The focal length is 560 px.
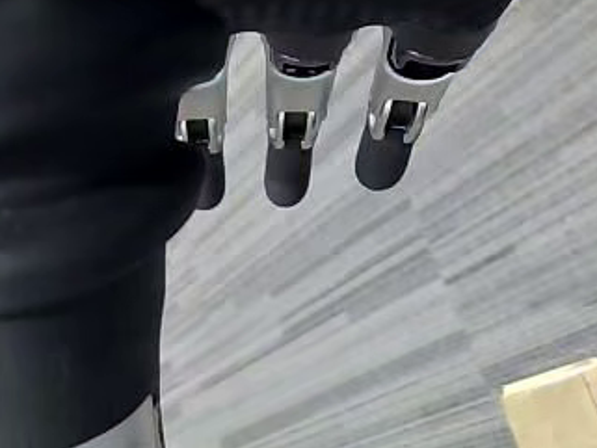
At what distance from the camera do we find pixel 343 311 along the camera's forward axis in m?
0.88

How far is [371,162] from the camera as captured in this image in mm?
180

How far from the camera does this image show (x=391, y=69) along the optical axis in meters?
0.12

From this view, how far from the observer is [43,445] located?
5.5 cm

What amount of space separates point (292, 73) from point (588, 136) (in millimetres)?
612

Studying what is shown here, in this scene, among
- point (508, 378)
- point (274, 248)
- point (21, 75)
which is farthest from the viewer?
point (274, 248)

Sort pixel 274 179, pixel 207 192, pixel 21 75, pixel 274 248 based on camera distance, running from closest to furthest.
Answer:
pixel 21 75, pixel 207 192, pixel 274 179, pixel 274 248

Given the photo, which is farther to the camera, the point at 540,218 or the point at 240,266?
the point at 240,266

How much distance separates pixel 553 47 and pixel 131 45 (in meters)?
0.76

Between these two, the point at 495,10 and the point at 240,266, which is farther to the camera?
the point at 240,266

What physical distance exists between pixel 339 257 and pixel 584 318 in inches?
13.84

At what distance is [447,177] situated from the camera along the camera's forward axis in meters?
0.80

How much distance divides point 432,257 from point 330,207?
201 millimetres

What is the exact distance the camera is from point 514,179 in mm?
731

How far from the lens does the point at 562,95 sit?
2.322ft

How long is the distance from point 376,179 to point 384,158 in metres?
0.01

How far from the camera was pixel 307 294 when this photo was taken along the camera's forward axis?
3.041ft

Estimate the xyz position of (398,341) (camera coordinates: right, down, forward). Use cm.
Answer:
(13.9, 16.5, 80.2)

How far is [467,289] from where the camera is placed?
0.75 m

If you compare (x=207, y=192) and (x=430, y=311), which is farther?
(x=430, y=311)

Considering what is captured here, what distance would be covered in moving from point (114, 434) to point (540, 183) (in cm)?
71.2

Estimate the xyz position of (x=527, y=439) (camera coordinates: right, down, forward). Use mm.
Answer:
(259, 248, 661)

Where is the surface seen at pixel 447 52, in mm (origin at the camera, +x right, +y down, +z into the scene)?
(24, -28, 104)
